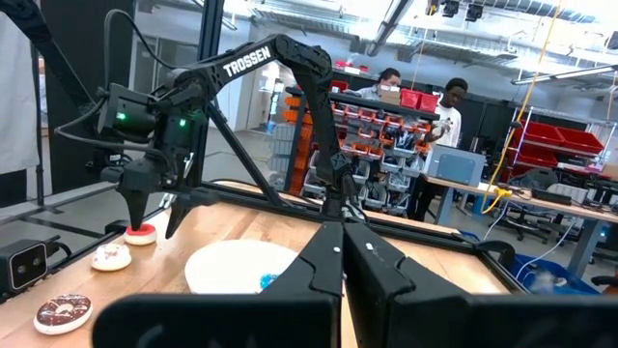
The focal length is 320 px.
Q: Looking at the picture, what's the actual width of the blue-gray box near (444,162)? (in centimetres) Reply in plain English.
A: 22 cm wide.
